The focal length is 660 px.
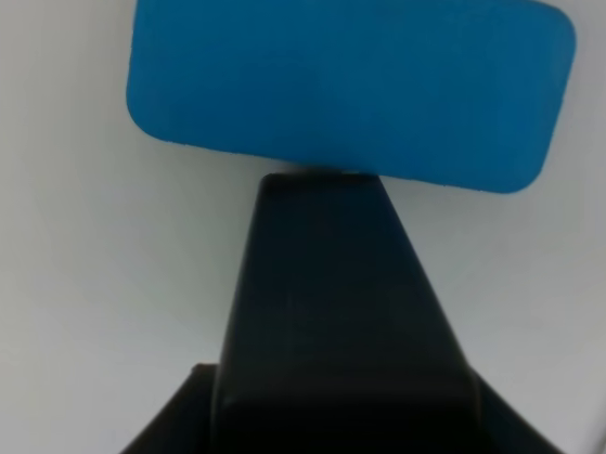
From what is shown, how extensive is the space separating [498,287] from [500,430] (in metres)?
0.129

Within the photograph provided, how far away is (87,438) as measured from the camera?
210 mm

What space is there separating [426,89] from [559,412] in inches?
5.11

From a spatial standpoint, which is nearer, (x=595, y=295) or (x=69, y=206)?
(x=69, y=206)

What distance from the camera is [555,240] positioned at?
213mm

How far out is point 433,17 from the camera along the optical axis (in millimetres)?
171

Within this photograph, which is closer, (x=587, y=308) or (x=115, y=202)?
(x=115, y=202)

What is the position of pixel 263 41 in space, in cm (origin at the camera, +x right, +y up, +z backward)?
(-1.0, 4.7, -16.8)

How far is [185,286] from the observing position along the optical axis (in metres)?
0.201

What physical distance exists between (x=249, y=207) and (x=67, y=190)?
0.169 ft

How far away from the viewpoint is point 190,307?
8.00 inches

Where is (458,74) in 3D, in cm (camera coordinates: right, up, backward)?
(4.1, 4.1, -17.5)

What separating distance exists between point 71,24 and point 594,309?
185mm

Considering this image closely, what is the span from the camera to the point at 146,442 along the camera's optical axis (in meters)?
0.092

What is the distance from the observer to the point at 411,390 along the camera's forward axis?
0.082 metres

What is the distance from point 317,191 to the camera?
15.9 cm

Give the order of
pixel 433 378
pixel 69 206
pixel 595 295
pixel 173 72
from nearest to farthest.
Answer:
pixel 433 378 < pixel 173 72 < pixel 69 206 < pixel 595 295

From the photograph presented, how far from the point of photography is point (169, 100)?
17.0 centimetres

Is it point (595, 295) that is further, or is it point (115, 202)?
point (595, 295)

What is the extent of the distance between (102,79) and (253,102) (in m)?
0.043

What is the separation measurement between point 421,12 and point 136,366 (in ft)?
0.438

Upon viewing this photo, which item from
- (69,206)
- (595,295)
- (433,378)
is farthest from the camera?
(595,295)

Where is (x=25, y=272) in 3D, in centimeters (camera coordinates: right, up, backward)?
(-8.0, -1.3, -19.3)
